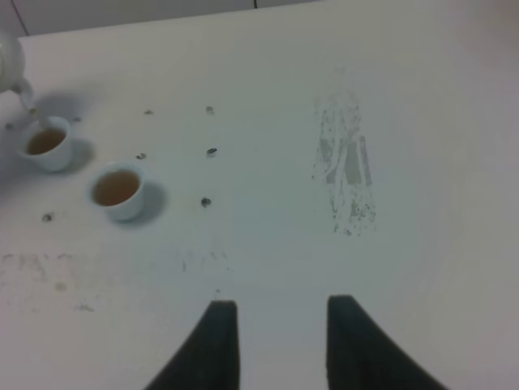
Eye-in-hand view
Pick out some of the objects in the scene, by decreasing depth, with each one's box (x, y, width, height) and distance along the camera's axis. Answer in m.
1. small white cup: [18, 116, 54, 55]; 0.508 m
2. small white cup: [87, 162, 57, 59]; 0.454 m

